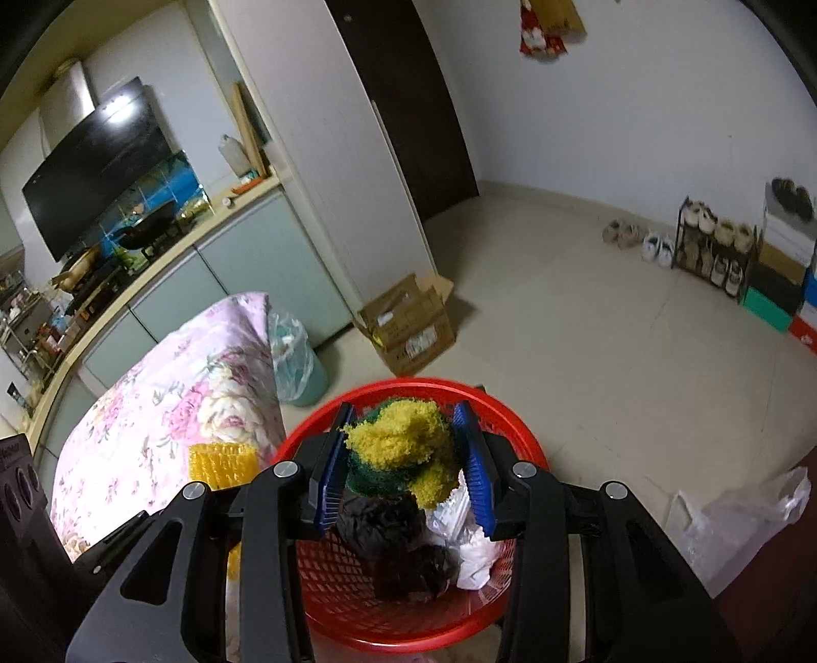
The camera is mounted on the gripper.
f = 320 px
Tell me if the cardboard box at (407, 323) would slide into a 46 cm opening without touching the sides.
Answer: yes
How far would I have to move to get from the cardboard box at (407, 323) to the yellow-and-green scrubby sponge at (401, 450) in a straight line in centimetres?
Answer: 94.0 cm or so.
